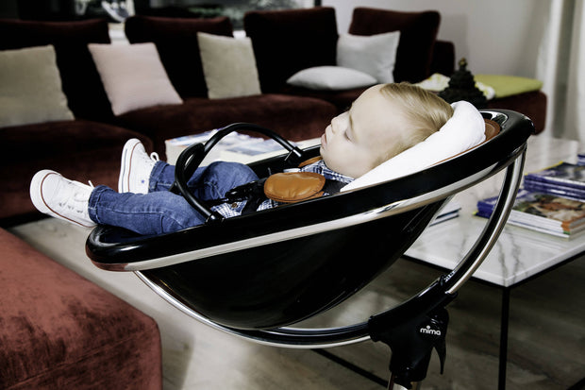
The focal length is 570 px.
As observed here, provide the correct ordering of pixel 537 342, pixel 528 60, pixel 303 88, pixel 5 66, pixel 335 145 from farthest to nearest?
pixel 528 60 > pixel 303 88 > pixel 5 66 > pixel 537 342 > pixel 335 145

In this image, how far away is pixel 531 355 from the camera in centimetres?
144

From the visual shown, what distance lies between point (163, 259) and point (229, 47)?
274 centimetres

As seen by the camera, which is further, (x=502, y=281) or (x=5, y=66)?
(x=5, y=66)

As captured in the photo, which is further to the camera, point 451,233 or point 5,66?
point 5,66

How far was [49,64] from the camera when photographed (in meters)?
2.72

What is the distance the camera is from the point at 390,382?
884 millimetres

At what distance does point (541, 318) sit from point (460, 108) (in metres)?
0.98

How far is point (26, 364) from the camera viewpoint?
1011 millimetres

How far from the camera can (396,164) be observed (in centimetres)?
80

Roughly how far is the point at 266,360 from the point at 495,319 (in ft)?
2.20

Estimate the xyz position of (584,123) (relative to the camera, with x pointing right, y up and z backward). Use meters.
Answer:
(2.14, 0.53, -4.16)

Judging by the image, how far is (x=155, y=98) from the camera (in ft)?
9.84

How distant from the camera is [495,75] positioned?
4535mm

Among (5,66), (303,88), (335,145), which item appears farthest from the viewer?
(303,88)

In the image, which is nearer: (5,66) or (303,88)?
(5,66)

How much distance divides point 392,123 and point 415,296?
28cm

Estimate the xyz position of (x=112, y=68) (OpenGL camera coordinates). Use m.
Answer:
(-0.92, 0.65, -2.91)

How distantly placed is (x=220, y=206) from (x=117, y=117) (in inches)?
79.4

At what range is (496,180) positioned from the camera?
1.88 m

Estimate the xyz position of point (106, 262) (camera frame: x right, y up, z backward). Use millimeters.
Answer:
(-268, -98, -817)

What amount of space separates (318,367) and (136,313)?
19.5 inches

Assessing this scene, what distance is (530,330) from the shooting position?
155cm
